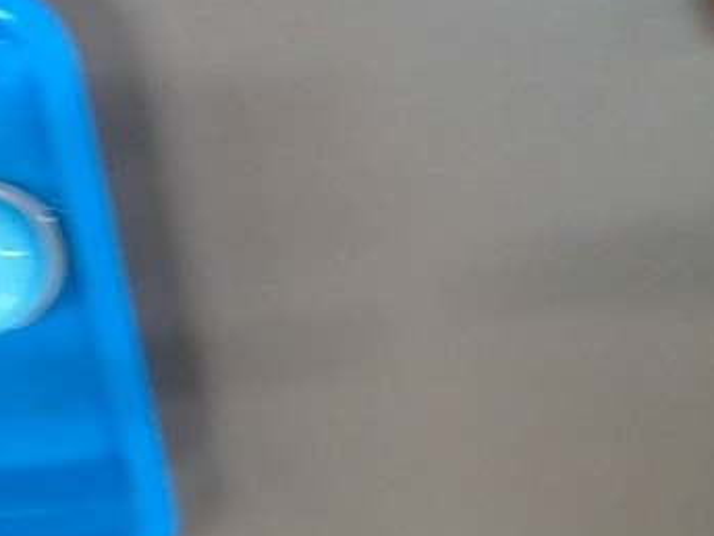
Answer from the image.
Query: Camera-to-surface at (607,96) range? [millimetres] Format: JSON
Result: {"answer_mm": 322}
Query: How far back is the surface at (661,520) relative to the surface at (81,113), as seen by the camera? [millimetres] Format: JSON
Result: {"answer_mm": 101}
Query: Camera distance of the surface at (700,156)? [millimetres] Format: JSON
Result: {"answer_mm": 331}
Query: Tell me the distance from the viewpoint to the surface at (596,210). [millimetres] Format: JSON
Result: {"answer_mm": 336}
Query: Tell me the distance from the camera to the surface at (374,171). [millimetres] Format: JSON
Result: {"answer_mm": 327}
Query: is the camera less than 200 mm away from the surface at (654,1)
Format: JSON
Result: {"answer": false}
